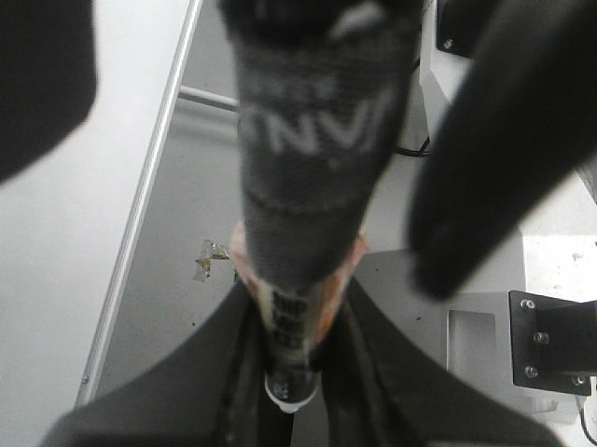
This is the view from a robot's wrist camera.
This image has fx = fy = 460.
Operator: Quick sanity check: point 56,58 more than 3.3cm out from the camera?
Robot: Yes.
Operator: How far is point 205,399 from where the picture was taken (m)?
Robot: 0.065m.
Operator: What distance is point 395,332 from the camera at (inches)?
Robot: 3.5in.
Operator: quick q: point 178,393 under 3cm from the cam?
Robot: No.
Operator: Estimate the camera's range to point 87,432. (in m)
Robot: 0.055m.
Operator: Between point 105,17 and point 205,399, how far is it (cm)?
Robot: 37.3cm.
